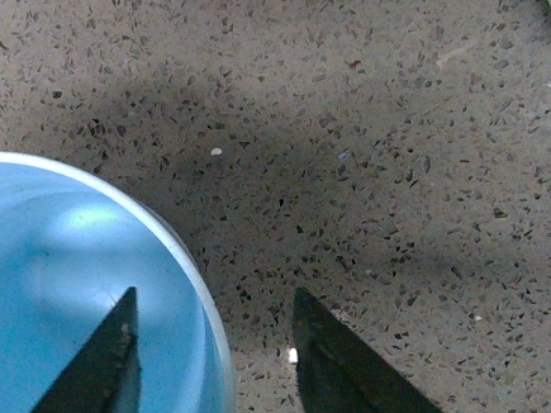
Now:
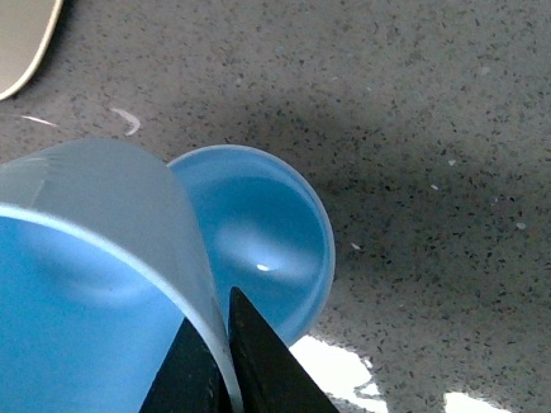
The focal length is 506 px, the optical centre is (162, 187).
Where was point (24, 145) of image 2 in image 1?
out of view
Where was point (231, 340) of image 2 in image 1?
on the gripper
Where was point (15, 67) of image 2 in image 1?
out of view
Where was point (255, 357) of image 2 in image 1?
on the gripper
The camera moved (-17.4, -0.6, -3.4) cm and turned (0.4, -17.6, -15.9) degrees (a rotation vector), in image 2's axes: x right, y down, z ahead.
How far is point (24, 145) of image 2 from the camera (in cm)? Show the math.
In image 1: out of view, so can't triangulate
Depth: about 32.0 cm
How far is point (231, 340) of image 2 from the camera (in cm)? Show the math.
In image 1: it moves with the camera, so can't triangulate
Depth: about 8.3 cm
